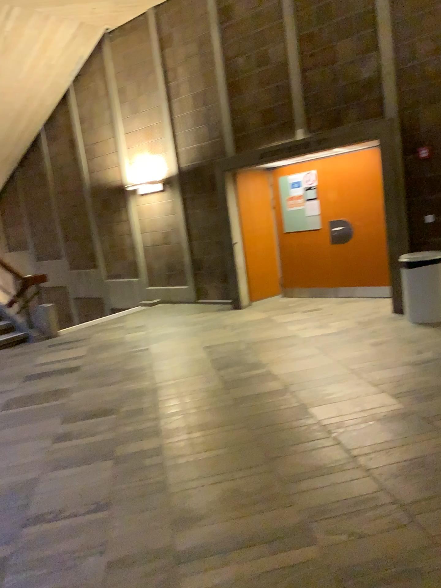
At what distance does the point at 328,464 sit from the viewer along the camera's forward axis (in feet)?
8.95

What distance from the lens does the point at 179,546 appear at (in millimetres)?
2195

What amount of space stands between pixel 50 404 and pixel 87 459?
1261mm

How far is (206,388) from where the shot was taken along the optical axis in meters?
4.17

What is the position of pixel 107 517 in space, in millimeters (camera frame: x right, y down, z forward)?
(-568, 1168, 2486)

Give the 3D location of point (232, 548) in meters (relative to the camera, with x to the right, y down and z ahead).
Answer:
(0.05, 1.14, 2.13)

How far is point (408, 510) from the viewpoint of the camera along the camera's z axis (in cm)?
225

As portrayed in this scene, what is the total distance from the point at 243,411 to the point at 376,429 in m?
0.97

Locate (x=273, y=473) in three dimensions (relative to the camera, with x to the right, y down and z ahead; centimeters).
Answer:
(30, 103, 270)

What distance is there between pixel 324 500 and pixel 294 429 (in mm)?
818

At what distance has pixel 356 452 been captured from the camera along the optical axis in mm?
2811

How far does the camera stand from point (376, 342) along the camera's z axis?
16.0 ft

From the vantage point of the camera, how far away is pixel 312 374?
420 cm

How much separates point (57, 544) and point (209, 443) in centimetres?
112

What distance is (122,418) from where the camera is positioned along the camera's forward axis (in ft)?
12.3

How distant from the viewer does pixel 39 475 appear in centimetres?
301
